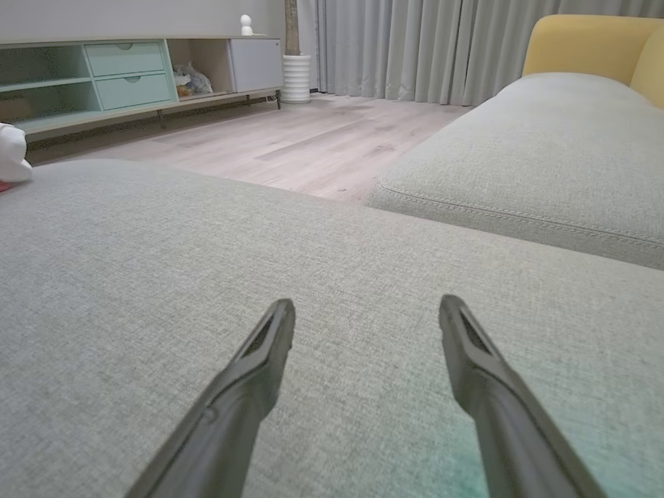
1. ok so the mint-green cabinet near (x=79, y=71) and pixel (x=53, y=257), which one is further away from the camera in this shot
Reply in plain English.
From the camera's viewpoint, the farther of the mint-green cabinet near (x=79, y=71) and pixel (x=53, y=257) is the mint-green cabinet near (x=79, y=71).
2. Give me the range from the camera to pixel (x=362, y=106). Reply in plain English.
The estimated depth of pixel (x=362, y=106) from the camera is 3.1 m.
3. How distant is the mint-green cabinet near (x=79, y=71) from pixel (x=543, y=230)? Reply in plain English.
As the crow flies, pixel (x=543, y=230) to the mint-green cabinet near (x=79, y=71) is 2.2 m.
